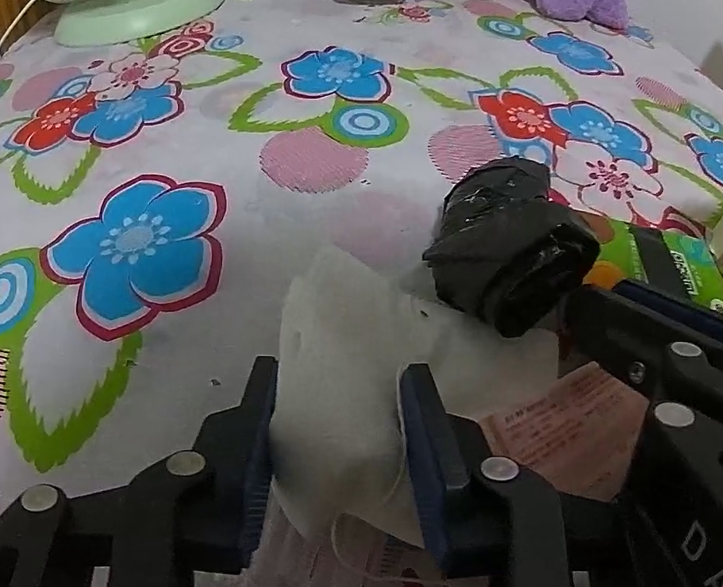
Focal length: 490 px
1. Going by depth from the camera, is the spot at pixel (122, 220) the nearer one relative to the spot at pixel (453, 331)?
no
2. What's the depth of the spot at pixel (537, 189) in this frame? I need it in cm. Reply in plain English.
The spot at pixel (537, 189) appears at a camera distance of 17.5 cm.
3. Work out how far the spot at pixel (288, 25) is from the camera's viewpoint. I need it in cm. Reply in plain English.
The spot at pixel (288, 25) sits 34.9 cm from the camera.
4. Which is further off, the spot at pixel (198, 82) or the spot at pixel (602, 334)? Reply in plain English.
Given the spot at pixel (198, 82) and the spot at pixel (602, 334), the farther one from the lens is the spot at pixel (198, 82).
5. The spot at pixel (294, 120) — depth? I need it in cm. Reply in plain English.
In camera coordinates, the spot at pixel (294, 120) has a depth of 25.6 cm.
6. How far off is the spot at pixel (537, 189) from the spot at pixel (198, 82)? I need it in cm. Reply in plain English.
Taking depth into account, the spot at pixel (198, 82) and the spot at pixel (537, 189) are 22.7 cm apart.
